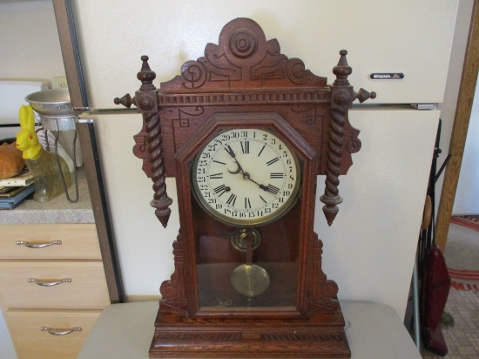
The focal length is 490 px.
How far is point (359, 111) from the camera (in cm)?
94.7
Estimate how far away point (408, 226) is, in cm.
103.4
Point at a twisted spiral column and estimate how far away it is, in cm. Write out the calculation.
Position in the image: (333, 165)
Edge pixels: (329, 225), (338, 109)
Size in pixels = sqrt((338 - 329)^2 + (225 - 109)^2) = 116 px
Physical size ≈ 19.9 cm
Distance from the camera = focal length * physical size / size in pixels = 490 * 19.9 / 116 = 84.1 cm
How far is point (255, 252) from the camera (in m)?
0.961
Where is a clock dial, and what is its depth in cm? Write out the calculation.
Position in the image: (246, 177)
Edge pixels: (192, 175), (300, 179)
Size in pixels = sqrt((300 - 192)^2 + (179 - 175)^2) = 108 px
Physical size ≈ 18.9 cm
Distance from the camera = focal length * physical size / size in pixels = 490 * 18.9 / 108 = 85.8 cm
